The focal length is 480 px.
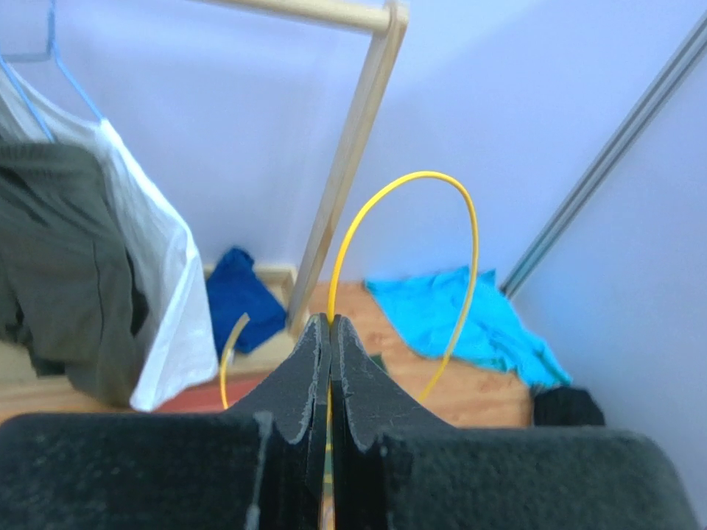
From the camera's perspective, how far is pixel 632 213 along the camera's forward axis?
922 millimetres

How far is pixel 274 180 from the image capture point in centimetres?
79.0

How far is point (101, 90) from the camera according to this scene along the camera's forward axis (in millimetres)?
605

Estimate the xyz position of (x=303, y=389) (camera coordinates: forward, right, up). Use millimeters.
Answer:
(89, -9, -23)

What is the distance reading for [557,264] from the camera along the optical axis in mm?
1081

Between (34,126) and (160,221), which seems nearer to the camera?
(160,221)

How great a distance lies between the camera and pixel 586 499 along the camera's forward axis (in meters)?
0.03

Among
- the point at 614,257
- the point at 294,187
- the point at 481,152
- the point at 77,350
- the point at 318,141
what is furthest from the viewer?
the point at 614,257

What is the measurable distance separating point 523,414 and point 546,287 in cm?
32.1

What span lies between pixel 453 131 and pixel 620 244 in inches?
16.31

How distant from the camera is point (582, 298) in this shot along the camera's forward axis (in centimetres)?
102.2

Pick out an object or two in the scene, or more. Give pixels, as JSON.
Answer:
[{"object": "yellow cable", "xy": [474, 228]}]

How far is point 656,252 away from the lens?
0.88m

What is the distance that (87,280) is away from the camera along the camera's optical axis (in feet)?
1.54

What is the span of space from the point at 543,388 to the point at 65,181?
87.9 cm

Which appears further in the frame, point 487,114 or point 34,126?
point 487,114

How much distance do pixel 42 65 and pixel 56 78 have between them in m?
0.02

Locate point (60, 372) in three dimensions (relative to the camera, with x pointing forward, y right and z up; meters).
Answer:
(0.664, -0.421, -0.154)
